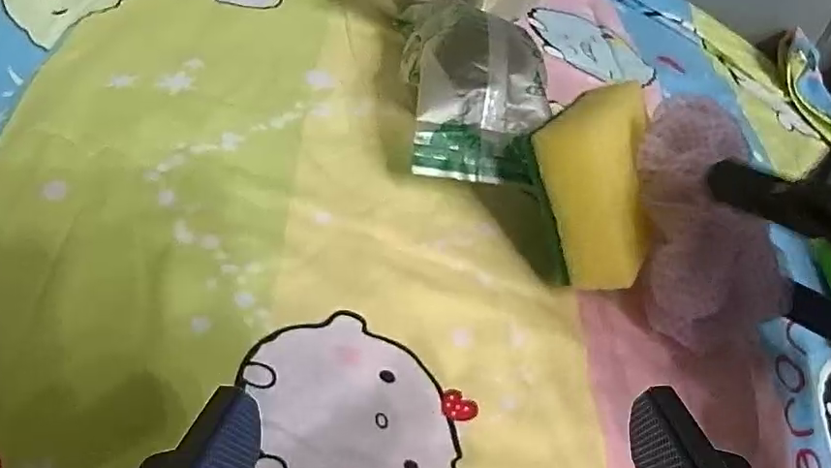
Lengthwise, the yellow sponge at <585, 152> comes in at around 7.8 cm.
